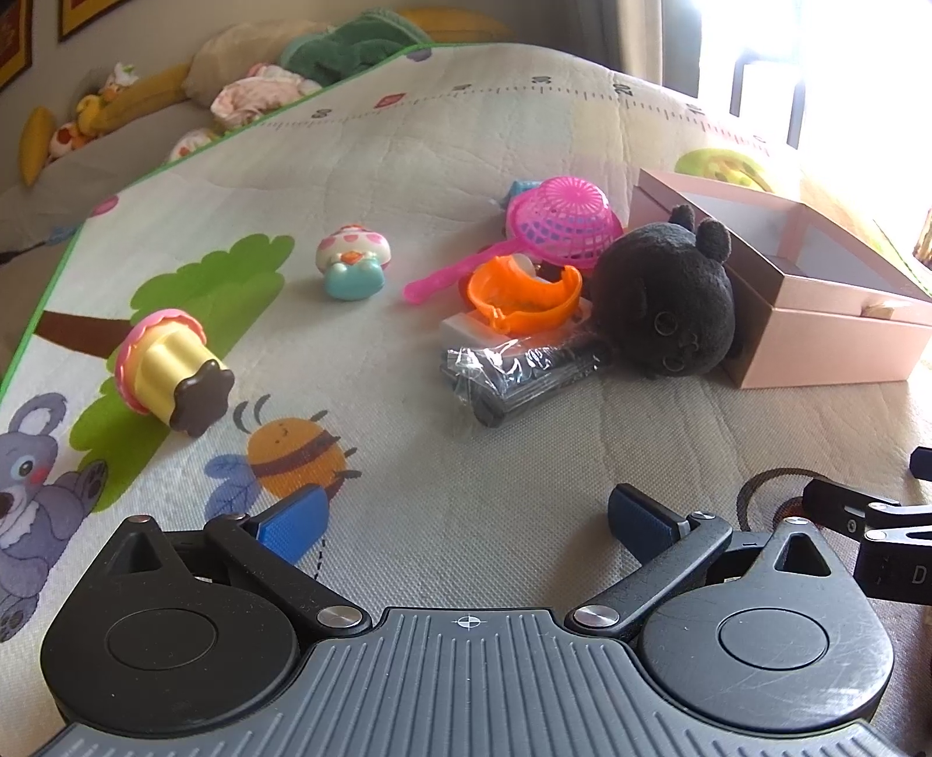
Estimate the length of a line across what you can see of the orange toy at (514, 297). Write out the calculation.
True span ≈ 5.7 cm
Edges: (464, 288), (577, 309)
Span in pixels = √((577 - 464)² + (309 - 288)²) = 115 px
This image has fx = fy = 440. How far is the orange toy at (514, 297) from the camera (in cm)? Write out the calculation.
Depth = focal length · true span / span in pixels = 440 · 5.7 / 115 = 21.8 cm
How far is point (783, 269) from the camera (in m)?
0.319
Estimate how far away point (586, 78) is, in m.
0.424
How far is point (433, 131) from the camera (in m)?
0.393
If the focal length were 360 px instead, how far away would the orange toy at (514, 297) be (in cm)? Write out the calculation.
Depth = focal length · true span / span in pixels = 360 · 5.7 / 115 = 17.8 cm
